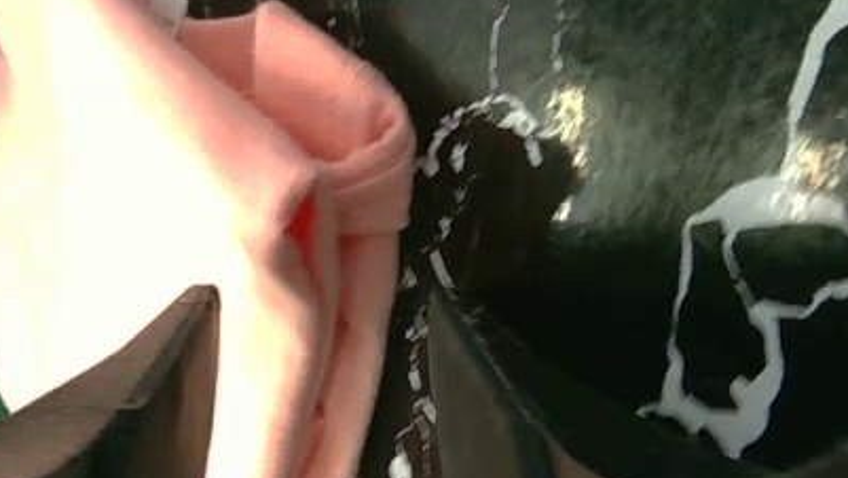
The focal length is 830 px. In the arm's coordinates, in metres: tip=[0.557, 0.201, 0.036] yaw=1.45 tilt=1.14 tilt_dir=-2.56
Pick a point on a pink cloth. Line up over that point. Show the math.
Pink cloth: at (246, 155)
Spot straight below the gripper: (322, 303)
Error right in the picture ≈ -0.007 m
Error up in the picture ≈ 0.026 m
Picture right, in the arm's axes = (cos(yaw), sin(yaw)) = (cos(1.45), sin(1.45)) = (0.121, 0.993)
Picture up, in the arm's axes = (-sin(yaw), cos(yaw)) = (-0.993, 0.121)
Move = error right × picture right + error up × picture up = -0.007 × (0.121, 0.993) + 0.026 × (-0.993, 0.121) = (-0.027, -0.004) m
New position = tip + move = (0.557, 0.201) + (-0.027, -0.004) = (0.530, 0.197) m
Length of the move = √((-0.027)² + (-0.004)²) = 0.027 m
Lined up before moving (within 0.02 m)? 0.027 ≥ 0.02, so no
